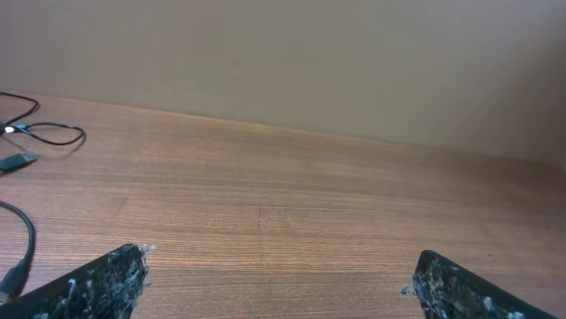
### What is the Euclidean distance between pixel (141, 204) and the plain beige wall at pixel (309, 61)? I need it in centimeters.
41.3 cm

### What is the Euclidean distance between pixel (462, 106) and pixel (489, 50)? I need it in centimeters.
13.3 cm

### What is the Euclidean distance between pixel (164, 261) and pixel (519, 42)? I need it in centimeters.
81.8 cm

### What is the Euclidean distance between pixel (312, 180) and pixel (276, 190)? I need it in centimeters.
7.7 cm

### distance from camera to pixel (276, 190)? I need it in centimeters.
43.4 cm

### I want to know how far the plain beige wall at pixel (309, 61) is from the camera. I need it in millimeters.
584 mm

